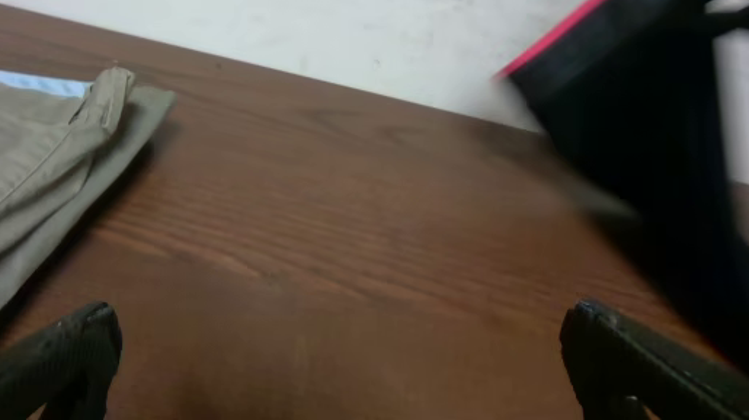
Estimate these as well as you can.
The fingertips would come level with the black fabric at (629, 109) after a forward move of 286 mm.
The sideways correction needed to align the end effector with the black fabric at (629, 109) is 228 mm to the right.
